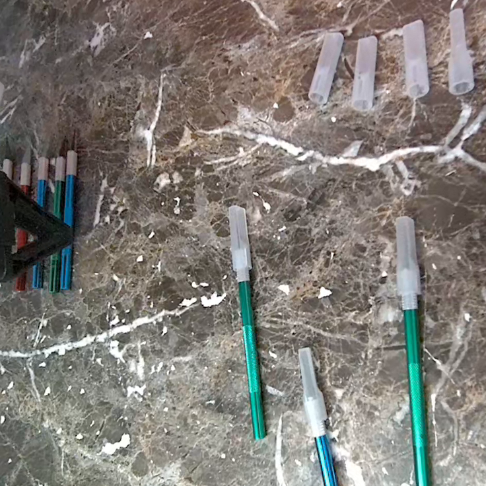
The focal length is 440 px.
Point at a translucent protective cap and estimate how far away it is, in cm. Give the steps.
Position in the image: (240, 246)
Opposite edges: (236, 205), (243, 281)
Apparent size = √((243 - 236)² + (281 - 205)²) = 76 px
Physical size ≈ 4.8 cm
Depth = focal length · physical size / apparent size = 440 · 4.8 / 76 = 27.8 cm
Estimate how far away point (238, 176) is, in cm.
31.2
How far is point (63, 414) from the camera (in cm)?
37.5
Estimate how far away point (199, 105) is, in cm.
33.6
